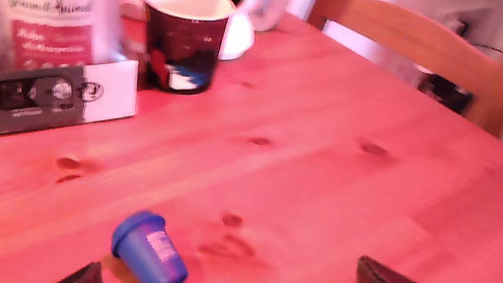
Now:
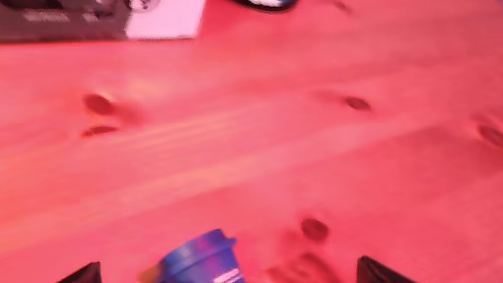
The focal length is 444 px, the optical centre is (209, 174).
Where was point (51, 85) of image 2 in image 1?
[33, 155]
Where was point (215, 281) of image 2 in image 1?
[147, 237]
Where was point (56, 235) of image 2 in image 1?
[42, 240]
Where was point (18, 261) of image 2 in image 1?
[16, 258]
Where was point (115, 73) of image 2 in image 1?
[79, 143]
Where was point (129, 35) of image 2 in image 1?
[87, 119]
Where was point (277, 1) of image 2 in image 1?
[193, 85]
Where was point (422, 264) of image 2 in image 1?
[317, 234]
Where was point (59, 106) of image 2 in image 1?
[40, 167]
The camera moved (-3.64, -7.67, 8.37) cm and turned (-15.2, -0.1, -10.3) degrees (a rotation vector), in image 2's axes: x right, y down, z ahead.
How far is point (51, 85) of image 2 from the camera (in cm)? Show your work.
In image 1: (33, 155)
Lens distortion: small
Without the rotation = (33, 155) rotated by (15.2, 0.1, 10.3) degrees = (41, 0)
Shift in y = 0 - 85 = -85 px
Pixels from centre = 0 - 174 = -174 px
Depth = (focal length × move down - pixels from centre × move ahead) / shift = (444 × (-7.67) - (-174) × 8.37) / (-85) = (-3405.48 - (-1456.38)) / (-85) = -1949.1 / (-85) = 22.9 cm
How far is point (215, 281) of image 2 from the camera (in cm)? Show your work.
In image 1: (147, 237)
Lens distortion: small
Without the rotation = (147, 237) rotated by (15.2, 0.1, 10.3) degrees = (148, 107)
Shift in y = 107 - 281 = -174 px
Pixels from centre = 107 - 174 = -67 px
Depth = (focal length × move down - pixels from centre × move ahead) / shift = (444 × (-7.67) - (-67) × 8.37) / (-174) = (-3405.48 - (-560.79)) / (-174) = -2844.69 / (-174) = 16.3 cm
